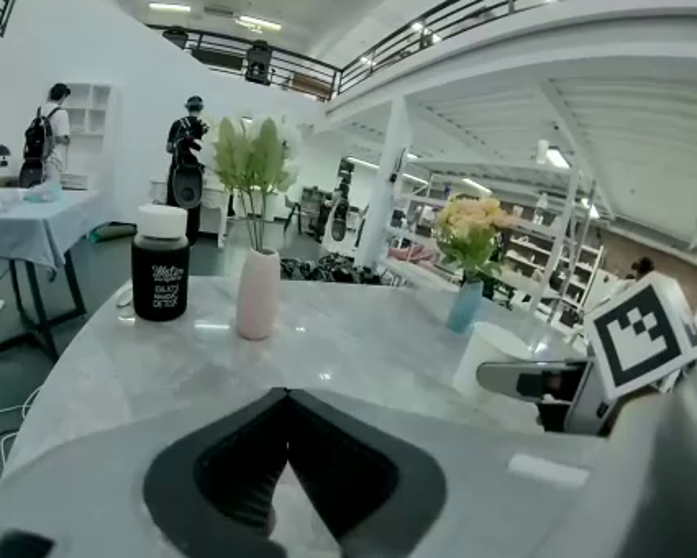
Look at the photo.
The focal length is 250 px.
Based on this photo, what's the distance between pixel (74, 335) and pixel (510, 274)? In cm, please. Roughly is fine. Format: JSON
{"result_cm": 306}
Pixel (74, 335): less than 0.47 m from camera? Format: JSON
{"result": false}
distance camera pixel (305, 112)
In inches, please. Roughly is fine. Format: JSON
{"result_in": 167}
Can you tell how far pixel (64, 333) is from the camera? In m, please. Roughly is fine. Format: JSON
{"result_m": 0.79}
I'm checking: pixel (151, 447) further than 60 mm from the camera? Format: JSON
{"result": true}
